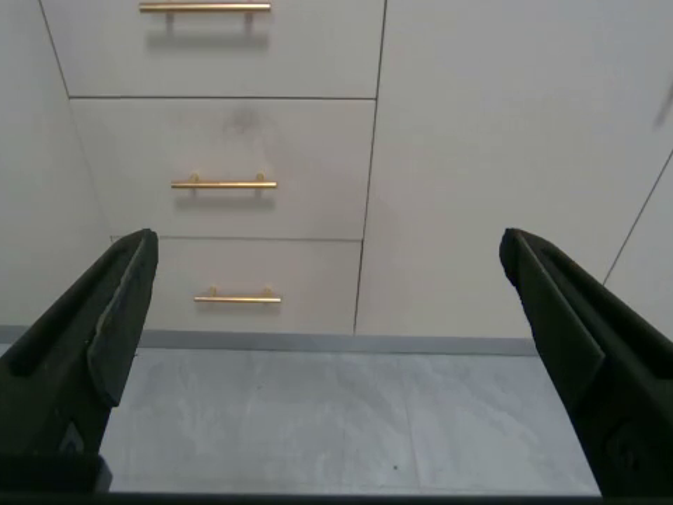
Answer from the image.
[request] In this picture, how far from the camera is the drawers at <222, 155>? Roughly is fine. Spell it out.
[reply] Sixty-seven centimetres.
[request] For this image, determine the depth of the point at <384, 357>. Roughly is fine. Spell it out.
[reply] Ninety-nine centimetres.
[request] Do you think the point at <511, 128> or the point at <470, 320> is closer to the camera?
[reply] The point at <511, 128>.
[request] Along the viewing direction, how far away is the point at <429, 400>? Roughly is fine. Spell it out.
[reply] Ninety-two centimetres.
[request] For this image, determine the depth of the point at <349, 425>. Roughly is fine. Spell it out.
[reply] Eighty-seven centimetres.
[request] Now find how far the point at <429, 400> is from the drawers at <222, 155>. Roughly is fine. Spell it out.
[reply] Sixty-two centimetres.
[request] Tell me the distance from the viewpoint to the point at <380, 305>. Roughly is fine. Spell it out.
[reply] Eighty-nine centimetres.
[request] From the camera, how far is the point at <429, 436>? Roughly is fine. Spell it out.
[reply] Eighty-seven centimetres.
